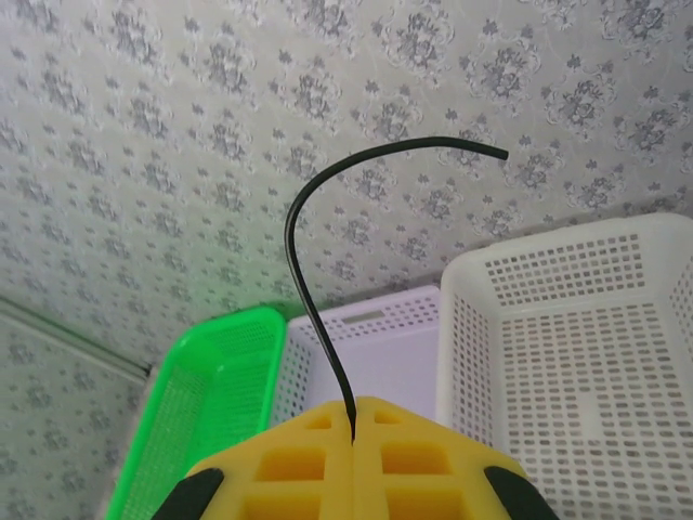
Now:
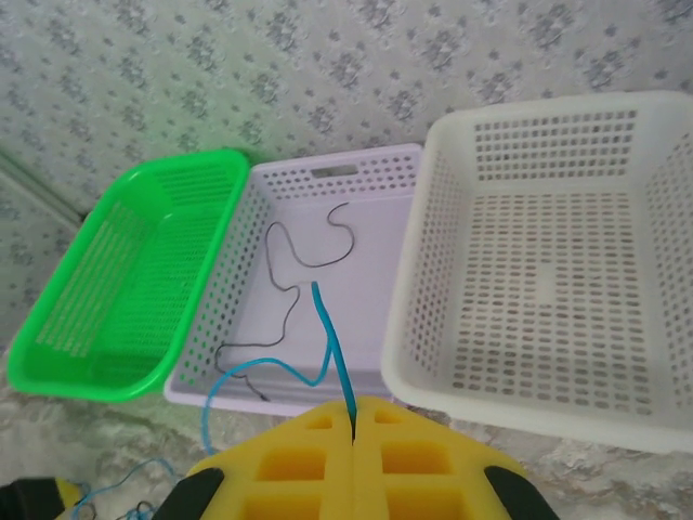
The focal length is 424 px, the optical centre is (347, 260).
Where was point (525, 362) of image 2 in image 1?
[586, 511]
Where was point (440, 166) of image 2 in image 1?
[459, 309]
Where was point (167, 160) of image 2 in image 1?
[213, 323]
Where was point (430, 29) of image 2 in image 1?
[423, 192]
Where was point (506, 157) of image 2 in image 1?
[522, 284]
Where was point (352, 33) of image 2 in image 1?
[354, 205]
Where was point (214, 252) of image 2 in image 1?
[266, 421]
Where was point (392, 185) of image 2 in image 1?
[419, 321]
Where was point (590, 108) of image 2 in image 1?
[591, 236]
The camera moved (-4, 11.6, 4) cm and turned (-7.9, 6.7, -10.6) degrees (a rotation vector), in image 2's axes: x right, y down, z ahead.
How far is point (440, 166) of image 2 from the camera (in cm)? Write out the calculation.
Same point in image 1: (459, 309)
Lens distortion: small
Corrected for the turn = (459, 309) rotated by (7.9, -6.7, 10.6) degrees = (402, 265)
Shift in y = 265 − 166 = 99 px
Pixels from centre = 265 − 260 = 5 px
Depth = (focal length × move down − pixels from centre × move ahead) / shift = (424 × 11.6 − 5 × 4) / 99 = (4918.4 − 20) / 99 = 4898.4 / 99 = 49.5 cm
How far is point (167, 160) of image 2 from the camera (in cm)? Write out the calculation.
Same point in image 1: (213, 323)
Lens distortion: small
Corrected for the turn = (213, 323) rotated by (7.9, -6.7, 10.6) degrees = (153, 235)
Shift in y = 235 − 160 = 75 px
Pixels from centre = 235 − 260 = -25 px
Depth = (focal length × move down − pixels from centre × move ahead) / shift = (424 × 11.6 − (-25) × 4) / 75 = (4918.4 − (-100)) / 75 = 5018.4 / 75 = 66.9 cm
